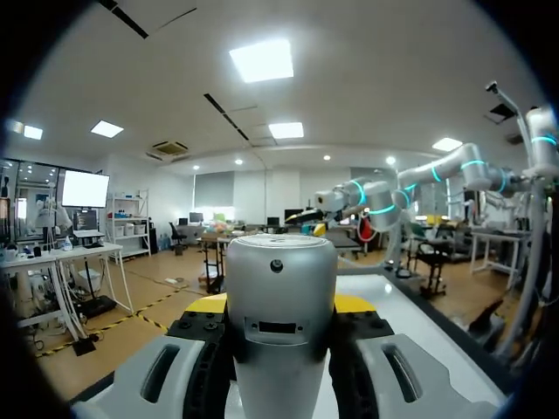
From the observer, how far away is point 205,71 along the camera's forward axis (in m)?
1.480

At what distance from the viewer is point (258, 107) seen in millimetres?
2443

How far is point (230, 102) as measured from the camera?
2.224 m

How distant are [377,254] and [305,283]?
195.74 inches

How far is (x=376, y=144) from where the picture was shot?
12.022 ft

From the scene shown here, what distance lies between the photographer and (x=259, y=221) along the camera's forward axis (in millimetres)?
5421

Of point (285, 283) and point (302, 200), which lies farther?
point (302, 200)

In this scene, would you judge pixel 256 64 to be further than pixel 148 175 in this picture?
No

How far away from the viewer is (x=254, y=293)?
0.068 m

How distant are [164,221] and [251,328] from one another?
236.13 inches

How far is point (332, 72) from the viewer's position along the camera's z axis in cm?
164.0

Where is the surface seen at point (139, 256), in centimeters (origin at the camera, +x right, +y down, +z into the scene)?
(-366.3, 102.7, 356.1)

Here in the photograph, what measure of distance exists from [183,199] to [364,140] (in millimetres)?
5700

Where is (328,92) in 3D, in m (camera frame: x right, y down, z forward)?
(0.611, -1.669, 2.056)

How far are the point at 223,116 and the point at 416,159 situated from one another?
16.232ft

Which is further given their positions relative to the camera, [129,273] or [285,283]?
[129,273]

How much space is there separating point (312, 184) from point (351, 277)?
4756mm

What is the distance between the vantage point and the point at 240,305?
70 mm

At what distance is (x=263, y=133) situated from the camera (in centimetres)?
338.7

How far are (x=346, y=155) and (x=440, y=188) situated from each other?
9.786 feet

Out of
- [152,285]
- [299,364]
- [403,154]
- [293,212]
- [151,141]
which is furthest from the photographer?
[293,212]

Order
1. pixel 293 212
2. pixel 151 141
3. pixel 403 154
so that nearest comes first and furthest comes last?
pixel 151 141 → pixel 403 154 → pixel 293 212

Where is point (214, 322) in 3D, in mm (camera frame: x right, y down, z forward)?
(-31, 48, 69)
